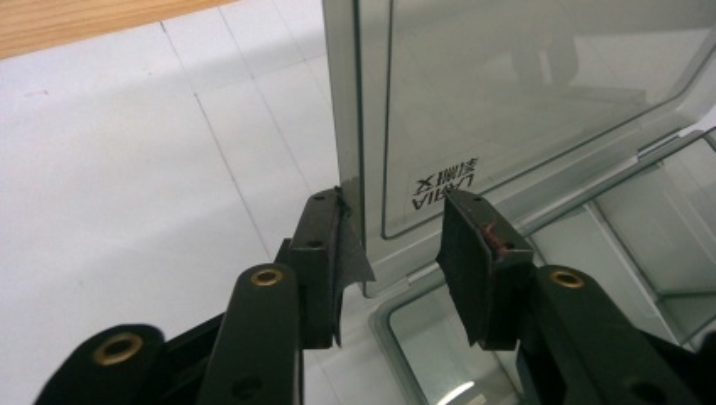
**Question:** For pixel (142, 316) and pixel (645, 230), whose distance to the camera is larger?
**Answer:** Pixel (645, 230).

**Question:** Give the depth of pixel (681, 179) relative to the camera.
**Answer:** 17 centimetres.

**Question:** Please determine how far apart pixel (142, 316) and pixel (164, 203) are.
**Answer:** 5 centimetres.

